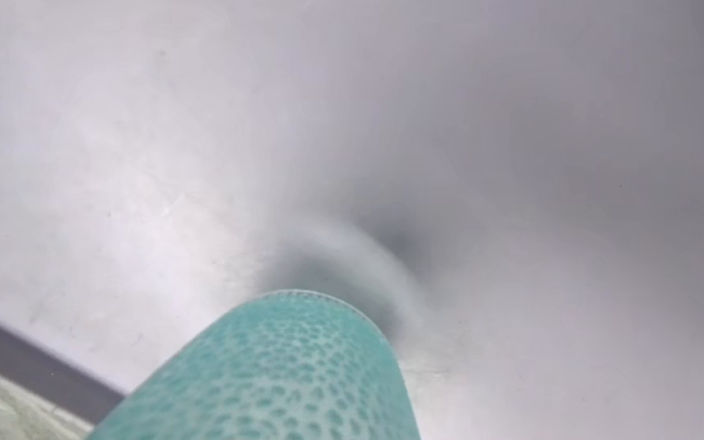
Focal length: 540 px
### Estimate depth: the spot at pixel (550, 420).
About 0.175 m

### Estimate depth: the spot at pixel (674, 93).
About 0.149 m

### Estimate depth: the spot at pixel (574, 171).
About 0.157 m

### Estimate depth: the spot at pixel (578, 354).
About 0.168 m

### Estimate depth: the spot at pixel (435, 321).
About 0.171 m

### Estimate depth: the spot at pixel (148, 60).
About 0.162 m

